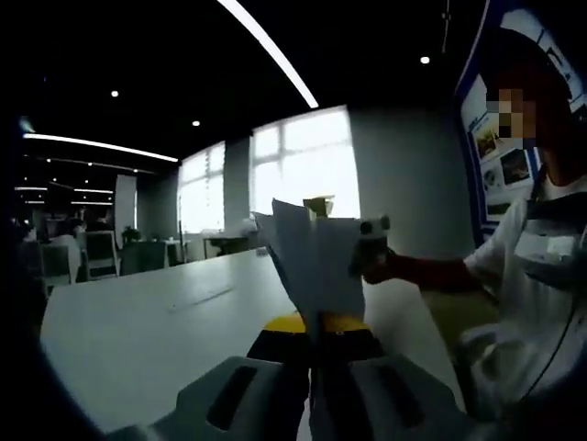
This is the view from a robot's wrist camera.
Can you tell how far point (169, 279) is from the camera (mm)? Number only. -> 632
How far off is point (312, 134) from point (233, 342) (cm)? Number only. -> 294.9
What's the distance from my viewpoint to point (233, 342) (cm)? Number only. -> 27.7
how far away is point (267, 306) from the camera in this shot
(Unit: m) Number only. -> 0.451
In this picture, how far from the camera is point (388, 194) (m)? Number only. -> 2.388
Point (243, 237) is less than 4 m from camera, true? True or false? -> True
